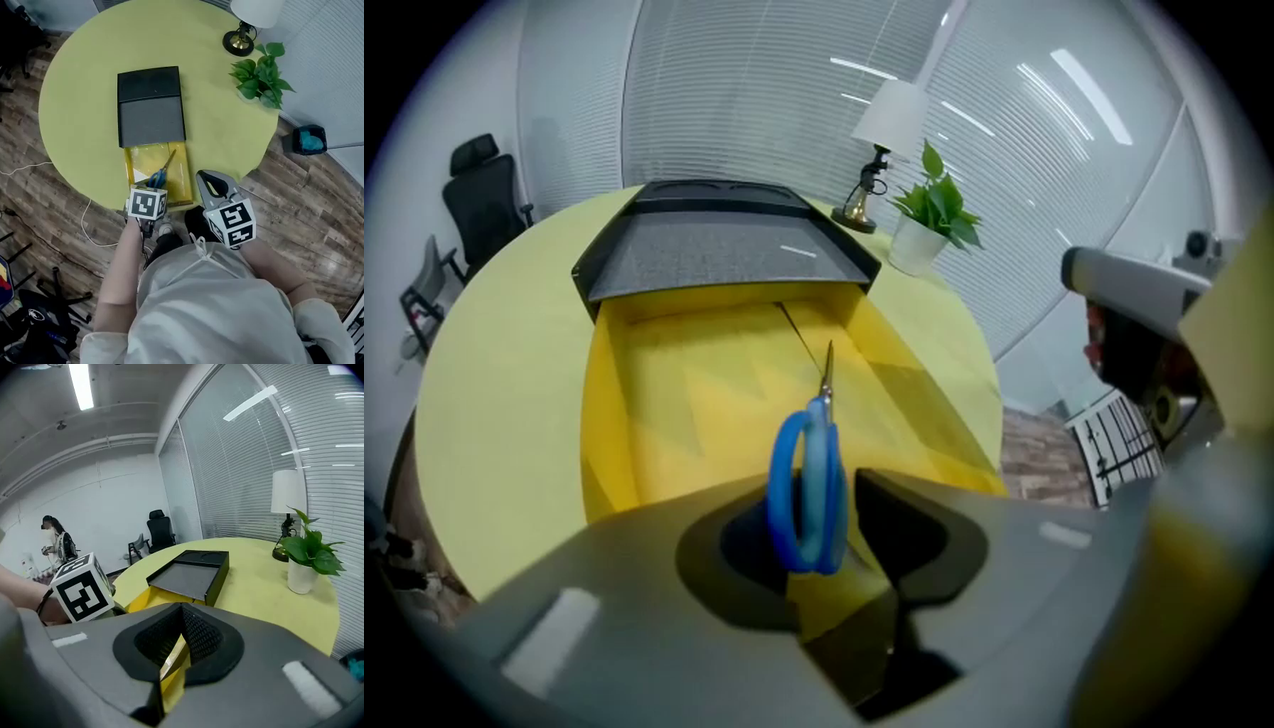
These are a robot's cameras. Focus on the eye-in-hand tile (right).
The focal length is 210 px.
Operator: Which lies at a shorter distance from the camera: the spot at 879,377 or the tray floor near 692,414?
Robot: That would be the tray floor near 692,414.
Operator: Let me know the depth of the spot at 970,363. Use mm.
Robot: It's roughly 269 mm from the lens.
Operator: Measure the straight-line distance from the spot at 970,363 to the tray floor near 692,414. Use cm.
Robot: Approximately 32.9 cm.
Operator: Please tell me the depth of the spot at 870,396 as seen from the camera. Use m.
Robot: I'd estimate 0.169 m.
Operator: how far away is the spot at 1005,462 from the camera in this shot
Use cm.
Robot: Roughly 116.7 cm.
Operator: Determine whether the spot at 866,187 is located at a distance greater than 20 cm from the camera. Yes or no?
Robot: yes
